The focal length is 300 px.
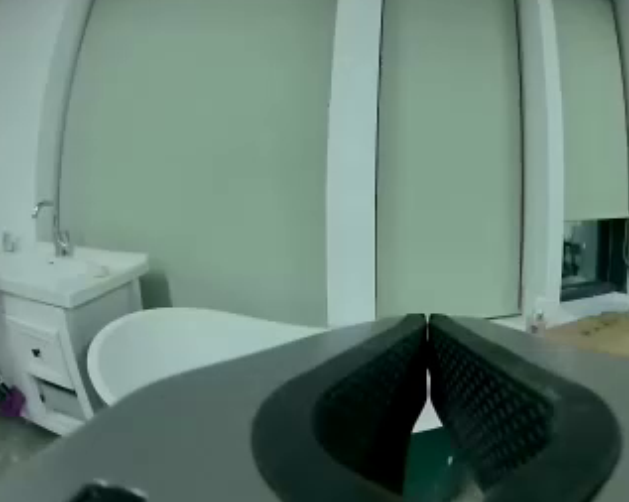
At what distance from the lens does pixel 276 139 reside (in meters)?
1.392

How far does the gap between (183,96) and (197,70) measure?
14.5 centimetres

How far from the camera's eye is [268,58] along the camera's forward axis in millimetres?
1306

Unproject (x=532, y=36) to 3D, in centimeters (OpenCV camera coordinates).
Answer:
(104.6, -105.2, 95.7)

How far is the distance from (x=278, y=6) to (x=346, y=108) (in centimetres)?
70.9

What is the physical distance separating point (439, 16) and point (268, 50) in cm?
90.5

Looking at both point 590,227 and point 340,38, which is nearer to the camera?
point 340,38

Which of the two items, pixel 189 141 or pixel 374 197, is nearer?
pixel 374 197

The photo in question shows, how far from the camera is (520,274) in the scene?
1399 millimetres

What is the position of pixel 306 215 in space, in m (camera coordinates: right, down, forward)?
(-0.040, -0.166, 1.458)

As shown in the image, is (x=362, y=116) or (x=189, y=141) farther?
(x=189, y=141)

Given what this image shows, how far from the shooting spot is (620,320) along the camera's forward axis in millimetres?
916

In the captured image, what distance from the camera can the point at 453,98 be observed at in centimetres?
122.3

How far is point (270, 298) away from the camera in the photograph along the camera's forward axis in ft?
5.177

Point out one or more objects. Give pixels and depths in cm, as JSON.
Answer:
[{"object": "tub", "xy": [191, 344], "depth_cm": 124.1}]

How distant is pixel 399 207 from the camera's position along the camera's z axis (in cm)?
140.0

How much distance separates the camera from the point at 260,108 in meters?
1.368

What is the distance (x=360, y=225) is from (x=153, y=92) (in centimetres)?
124.5
